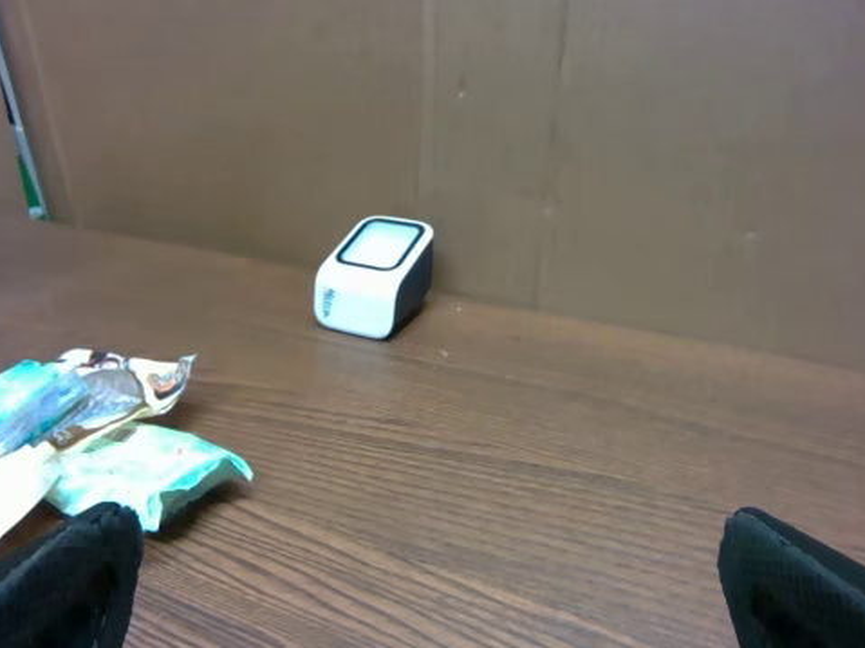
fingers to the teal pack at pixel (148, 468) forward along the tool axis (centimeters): 20
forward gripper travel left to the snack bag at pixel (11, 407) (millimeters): 224
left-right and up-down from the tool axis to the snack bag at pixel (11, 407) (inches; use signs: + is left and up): (+10, -5)
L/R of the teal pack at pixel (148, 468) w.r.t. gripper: left
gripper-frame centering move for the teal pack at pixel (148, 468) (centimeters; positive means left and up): (+18, -15)
